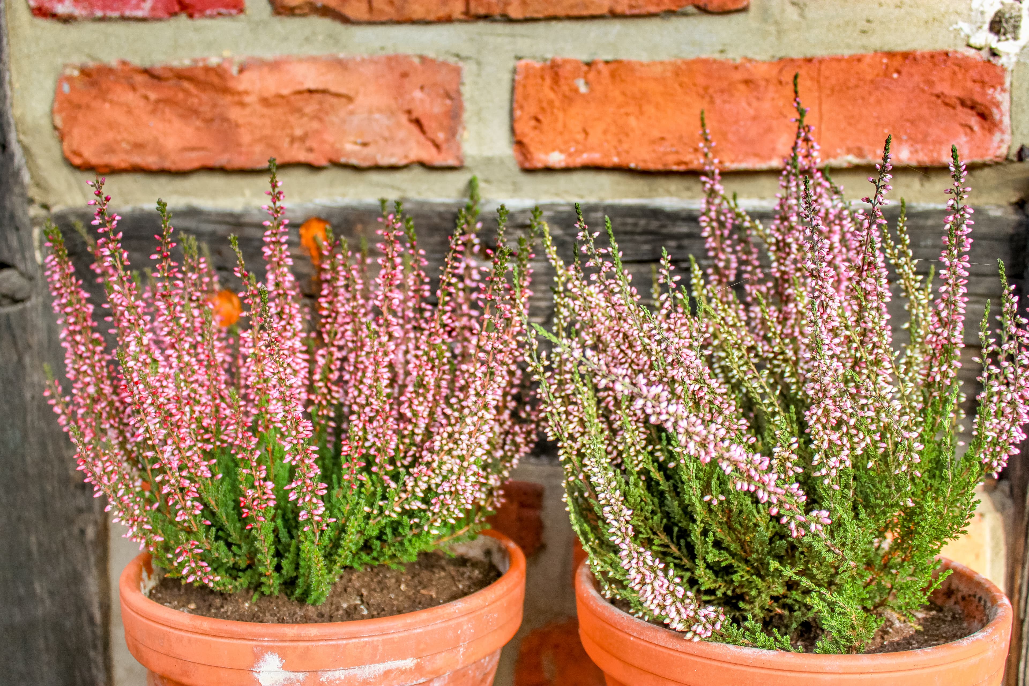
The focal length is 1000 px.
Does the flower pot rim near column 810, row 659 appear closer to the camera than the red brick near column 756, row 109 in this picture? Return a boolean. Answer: True
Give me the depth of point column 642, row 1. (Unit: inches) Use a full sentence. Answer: The distance between the lens and point column 642, row 1 is 20.0 inches.
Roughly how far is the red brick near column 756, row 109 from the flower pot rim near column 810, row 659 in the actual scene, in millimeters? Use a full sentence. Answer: The red brick near column 756, row 109 and the flower pot rim near column 810, row 659 are 270 millimeters apart.
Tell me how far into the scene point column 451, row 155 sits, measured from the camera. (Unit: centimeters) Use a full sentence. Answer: The z-distance from the camera to point column 451, row 155 is 52.7 centimeters.
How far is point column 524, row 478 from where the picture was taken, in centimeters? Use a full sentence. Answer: Seen from the camera, point column 524, row 478 lies at a depth of 54.1 centimeters.
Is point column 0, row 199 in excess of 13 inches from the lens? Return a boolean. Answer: True
